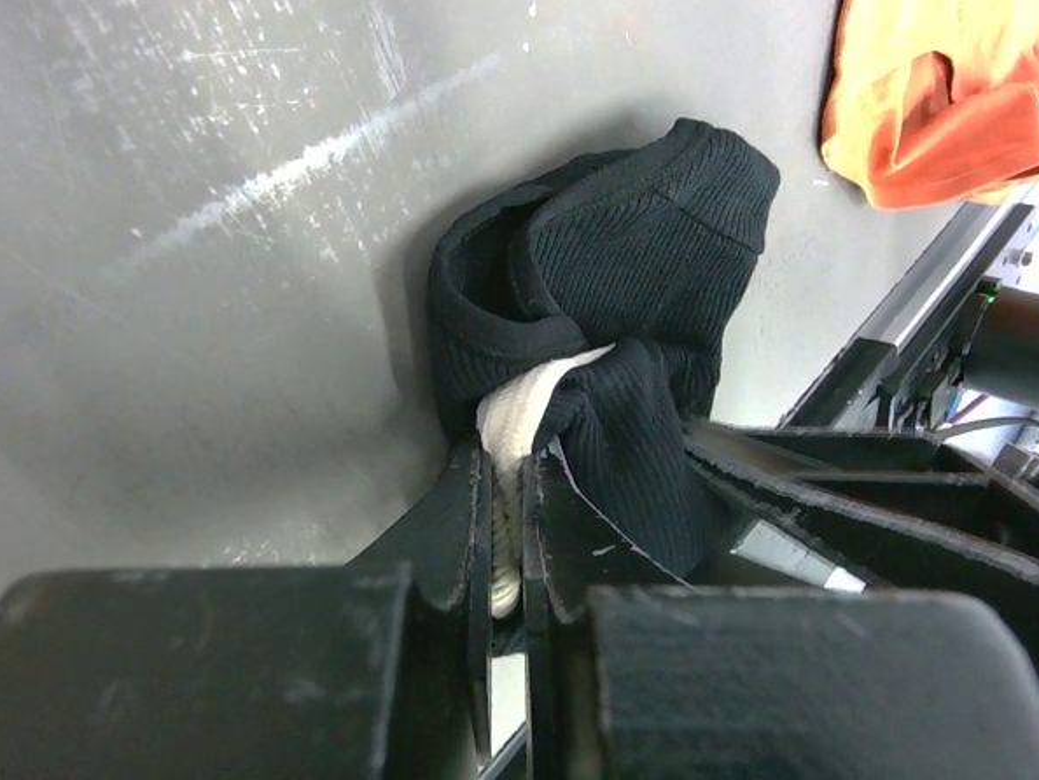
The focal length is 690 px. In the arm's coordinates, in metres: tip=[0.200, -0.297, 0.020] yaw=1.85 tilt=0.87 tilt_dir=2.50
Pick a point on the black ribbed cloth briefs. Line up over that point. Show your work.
Black ribbed cloth briefs: at (620, 273)
Spot straight below the gripper: (475, 430)
Gap right in the picture ≈ 0.031 m
Gap up in the picture ≈ 0.034 m
Picture right, in the arm's axes = (cos(yaw), sin(yaw)) = (cos(1.85), sin(1.85)) = (-0.276, 0.961)
Picture up, in the arm's axes = (-sin(yaw), cos(yaw)) = (-0.961, -0.276)
Move = gap right × picture right + gap up × picture up = 0.031 × (-0.276, 0.961) + 0.034 × (-0.961, -0.276) = (-0.041, 0.020) m
New position = tip + move = (0.200, -0.297) + (-0.041, 0.020) = (0.159, -0.277) m
Distance to move = √((-0.041)² + 0.020²) = 0.046 m
Lined up before the move (within 0.02 m)? 0.046 ≥ 0.02, so no
